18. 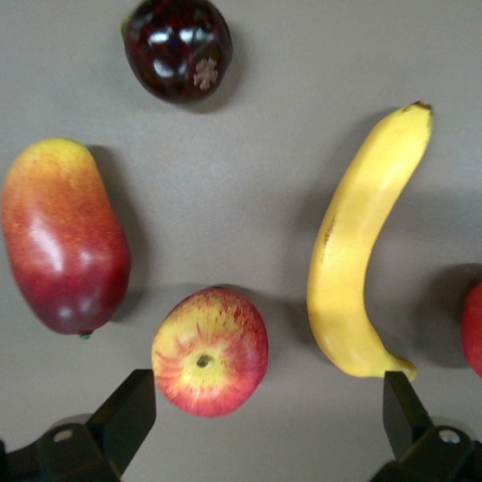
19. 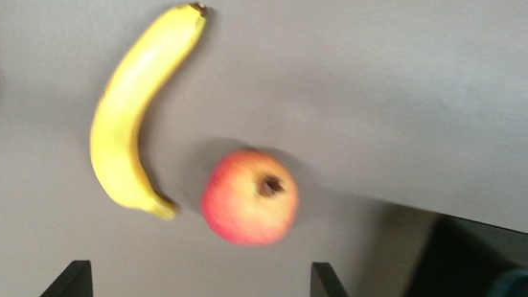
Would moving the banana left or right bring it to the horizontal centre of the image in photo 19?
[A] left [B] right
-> B
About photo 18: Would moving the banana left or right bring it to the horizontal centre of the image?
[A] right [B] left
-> B
